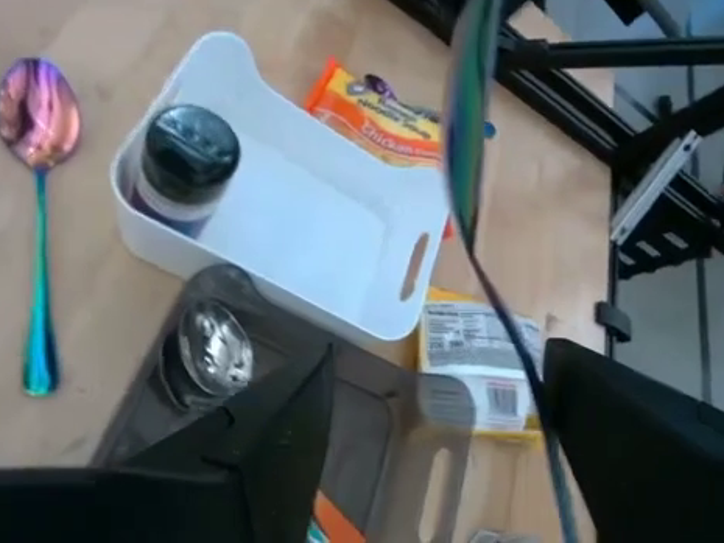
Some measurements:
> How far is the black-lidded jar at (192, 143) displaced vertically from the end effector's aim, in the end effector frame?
Up 2.9 centimetres
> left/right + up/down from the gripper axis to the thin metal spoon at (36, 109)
Left 22.0 centimetres; up 4.3 centimetres
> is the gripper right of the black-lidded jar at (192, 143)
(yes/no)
Yes
